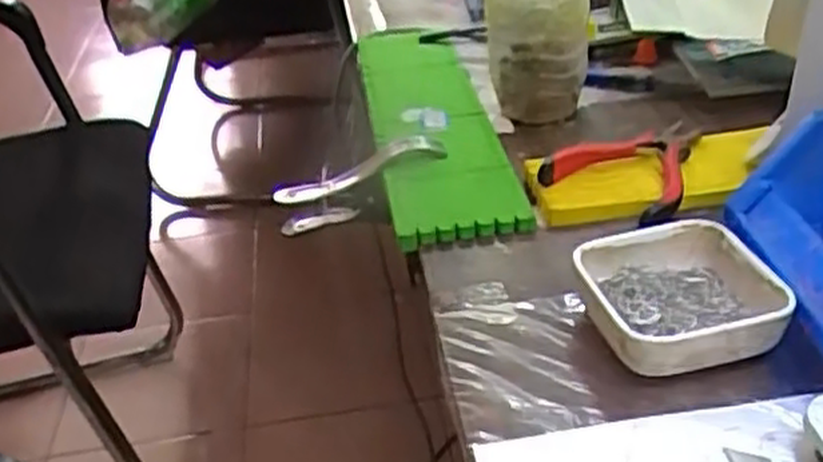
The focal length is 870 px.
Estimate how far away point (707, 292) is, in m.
0.39
